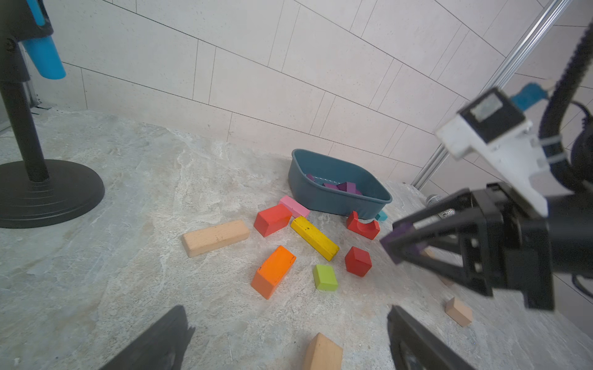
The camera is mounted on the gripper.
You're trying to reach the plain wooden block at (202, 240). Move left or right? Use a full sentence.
In this image, the plain wooden block at (202, 240) sits on the gripper's left.
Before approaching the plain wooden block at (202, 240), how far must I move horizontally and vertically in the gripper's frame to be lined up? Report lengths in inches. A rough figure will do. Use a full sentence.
Aligning the claw with the plain wooden block at (202, 240) in the gripper's frame takes 5 inches left and 4 inches down.
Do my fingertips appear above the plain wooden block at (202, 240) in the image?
No.
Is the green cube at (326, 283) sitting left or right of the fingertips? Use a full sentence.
Horizontally, the green cube at (326, 283) is offset from the gripper to the right.
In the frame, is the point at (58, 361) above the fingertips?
No.
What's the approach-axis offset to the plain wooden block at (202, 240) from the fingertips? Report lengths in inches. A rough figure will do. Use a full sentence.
The gripper's remaining advance to be level with the plain wooden block at (202, 240) is 6 inches.
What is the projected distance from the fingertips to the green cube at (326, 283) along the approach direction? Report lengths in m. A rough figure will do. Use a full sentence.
Looking down the gripper's axis, the fingertips are behind the green cube at (326, 283) by 0.15 metres.
